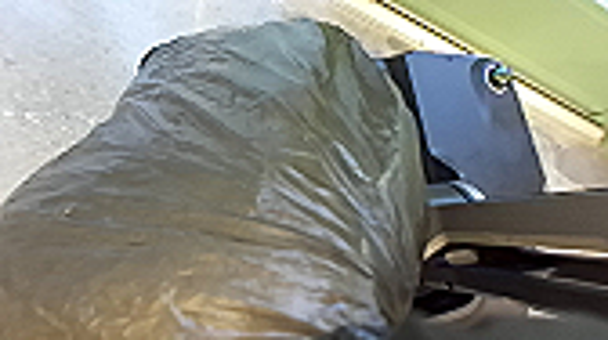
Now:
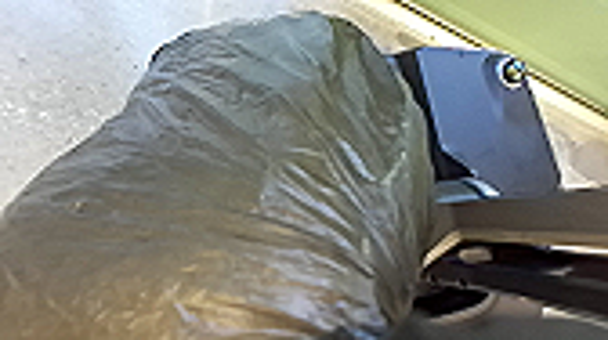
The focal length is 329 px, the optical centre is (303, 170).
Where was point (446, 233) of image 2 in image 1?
[432, 237]
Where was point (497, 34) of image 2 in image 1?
[482, 37]
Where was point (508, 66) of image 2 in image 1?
[494, 70]
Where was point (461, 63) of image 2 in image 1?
[449, 67]
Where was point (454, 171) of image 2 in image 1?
[442, 175]
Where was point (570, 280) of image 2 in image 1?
[551, 281]
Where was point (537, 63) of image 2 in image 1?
[521, 66]
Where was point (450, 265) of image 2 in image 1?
[436, 269]
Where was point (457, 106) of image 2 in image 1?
[446, 110]
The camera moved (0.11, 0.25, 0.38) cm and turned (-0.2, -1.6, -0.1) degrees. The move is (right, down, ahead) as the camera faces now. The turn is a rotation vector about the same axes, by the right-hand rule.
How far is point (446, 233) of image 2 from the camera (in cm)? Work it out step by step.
In image 1: (432, 237)
Lens distortion: small
Corrected for the turn = (432, 237) rotated by (0.2, 1.6, 0.1) degrees = (443, 237)
Disparity in y = 237 - 233 = 4 px, too small to triangulate
Depth by eye ≈ 26.5 cm
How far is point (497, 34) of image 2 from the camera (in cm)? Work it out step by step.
In image 1: (482, 37)
Lens distortion: small
Corrected for the turn = (482, 37) rotated by (0.2, 1.6, 0.1) degrees = (495, 34)
Disparity in x = 495 - 497 = -2 px, too small to triangulate
Depth by eye ≈ 97.5 cm
